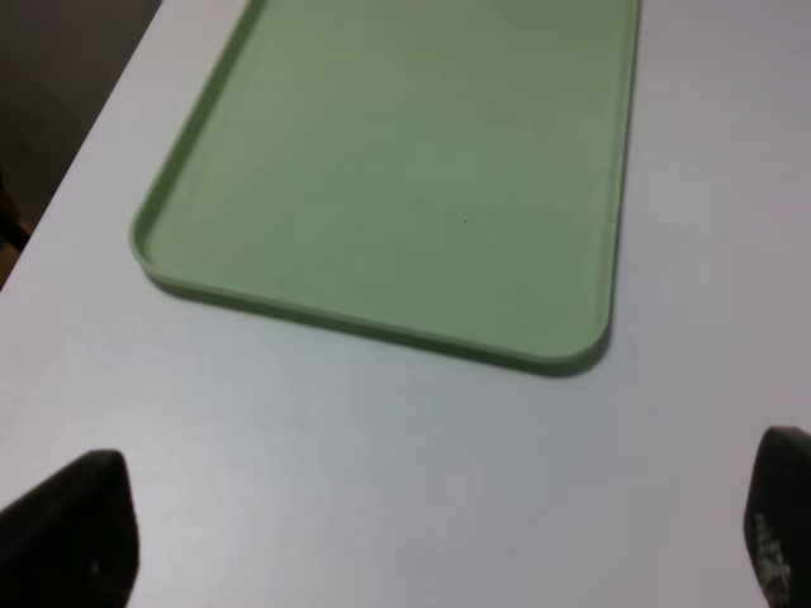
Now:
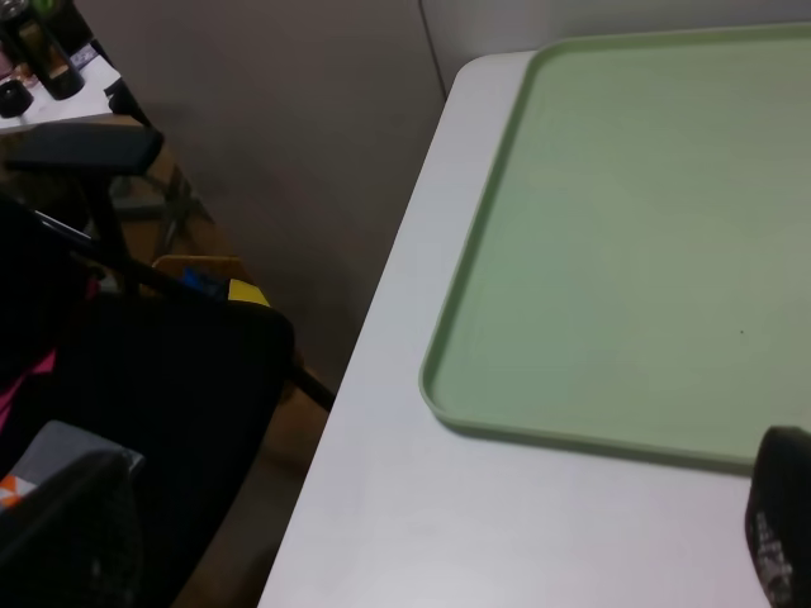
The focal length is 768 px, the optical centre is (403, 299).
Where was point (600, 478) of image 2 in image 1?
[312, 347]
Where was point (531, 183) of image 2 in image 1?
[283, 37]
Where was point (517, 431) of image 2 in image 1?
[234, 295]
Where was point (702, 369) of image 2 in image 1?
[424, 250]
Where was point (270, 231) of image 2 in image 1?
out of view
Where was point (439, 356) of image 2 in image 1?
[158, 210]
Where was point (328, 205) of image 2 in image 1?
[55, 33]
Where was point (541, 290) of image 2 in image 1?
[279, 154]
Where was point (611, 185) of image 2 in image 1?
[365, 55]
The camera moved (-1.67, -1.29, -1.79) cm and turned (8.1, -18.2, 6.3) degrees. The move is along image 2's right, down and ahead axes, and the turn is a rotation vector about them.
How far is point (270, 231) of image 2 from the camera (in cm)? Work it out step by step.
Match in image 1: out of view, so can't triangulate
Depth ≈ 94.8 cm
